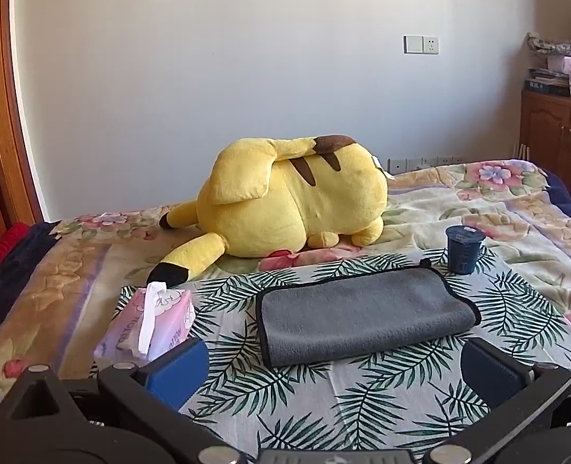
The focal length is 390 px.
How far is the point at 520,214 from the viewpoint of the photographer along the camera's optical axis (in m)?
0.825

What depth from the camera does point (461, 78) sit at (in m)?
1.626

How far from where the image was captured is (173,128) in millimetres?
1655

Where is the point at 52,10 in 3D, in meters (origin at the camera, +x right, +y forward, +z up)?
(-1.099, 1.347, 1.007)

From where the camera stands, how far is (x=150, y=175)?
1.733 meters

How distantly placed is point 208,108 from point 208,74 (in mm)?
152

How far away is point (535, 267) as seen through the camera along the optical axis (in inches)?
24.66

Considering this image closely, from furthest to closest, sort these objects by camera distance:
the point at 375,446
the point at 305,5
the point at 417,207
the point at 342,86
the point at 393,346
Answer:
the point at 342,86 > the point at 305,5 > the point at 417,207 > the point at 393,346 > the point at 375,446

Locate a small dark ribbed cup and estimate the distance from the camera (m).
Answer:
(463, 249), 0.579 m

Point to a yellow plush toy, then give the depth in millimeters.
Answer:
(292, 207), 740 millimeters

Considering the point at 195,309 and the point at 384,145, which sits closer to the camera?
the point at 195,309

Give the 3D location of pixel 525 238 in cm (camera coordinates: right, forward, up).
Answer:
(50.6, 71.9, -1.0)

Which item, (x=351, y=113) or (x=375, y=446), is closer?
(x=375, y=446)

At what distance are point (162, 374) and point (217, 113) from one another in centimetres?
165.9

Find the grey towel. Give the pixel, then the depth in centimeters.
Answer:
[366,315], 51.2 centimeters

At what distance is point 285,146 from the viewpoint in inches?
29.21

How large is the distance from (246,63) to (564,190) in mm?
1311

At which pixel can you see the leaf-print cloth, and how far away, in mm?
[361,407], 383 mm

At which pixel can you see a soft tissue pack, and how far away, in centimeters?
(150,323), 44.3 centimeters

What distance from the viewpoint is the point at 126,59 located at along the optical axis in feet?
4.927

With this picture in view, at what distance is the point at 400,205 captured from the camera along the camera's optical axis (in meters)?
0.924

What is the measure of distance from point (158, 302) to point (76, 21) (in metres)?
1.571
